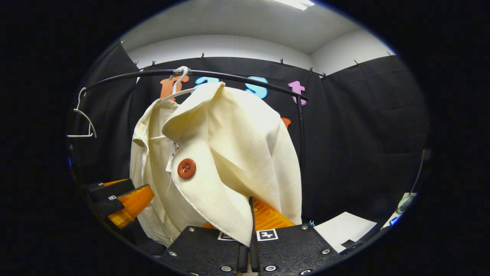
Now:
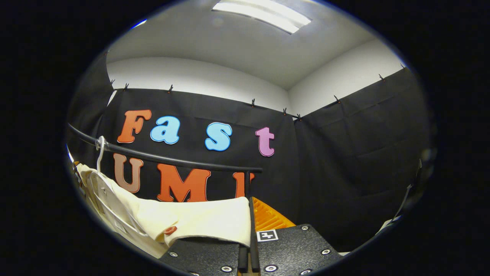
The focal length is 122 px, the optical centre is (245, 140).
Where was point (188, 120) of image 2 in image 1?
[226, 76]
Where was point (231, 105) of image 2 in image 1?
[263, 63]
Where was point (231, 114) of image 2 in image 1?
[264, 70]
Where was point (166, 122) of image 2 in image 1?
[205, 81]
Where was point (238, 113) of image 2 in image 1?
[270, 69]
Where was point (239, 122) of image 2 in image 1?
[272, 76]
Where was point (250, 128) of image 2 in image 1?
[283, 81]
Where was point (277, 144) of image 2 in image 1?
[308, 96]
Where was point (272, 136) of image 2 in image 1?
[303, 88]
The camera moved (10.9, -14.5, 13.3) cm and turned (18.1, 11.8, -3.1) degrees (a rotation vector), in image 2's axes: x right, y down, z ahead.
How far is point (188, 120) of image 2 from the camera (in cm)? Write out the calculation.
Same point in image 1: (226, 76)
Lens distortion: too large to triangulate
Depth ≈ 84.1 cm
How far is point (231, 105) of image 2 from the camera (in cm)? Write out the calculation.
Same point in image 1: (263, 63)
Lens distortion: too large to triangulate
Depth ≈ 103.2 cm
